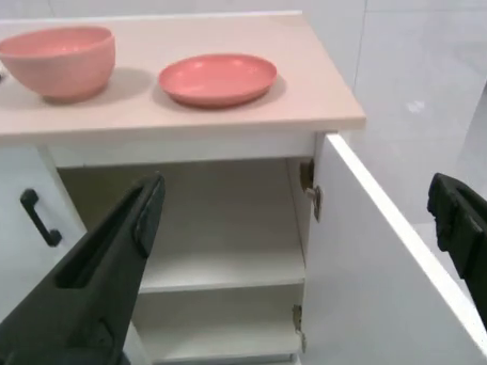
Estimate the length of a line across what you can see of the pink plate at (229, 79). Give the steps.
True size ≈ 16.1 cm
Edges: (159, 84), (276, 77)
Size in pixels = √((276 − 159)² + (84 − 77)²) = 117 px
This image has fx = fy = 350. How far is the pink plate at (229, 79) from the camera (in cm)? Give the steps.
Depth = focal length × true size ÷ size in pixels = 350 × 16.1 ÷ 117 = 48.2 cm
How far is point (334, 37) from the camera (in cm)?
94.5
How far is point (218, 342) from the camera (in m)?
0.861
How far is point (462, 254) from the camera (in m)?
0.102
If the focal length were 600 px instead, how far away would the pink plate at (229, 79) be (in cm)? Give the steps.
Depth = focal length × true size ÷ size in pixels = 600 × 16.1 ÷ 117 = 82.6 cm
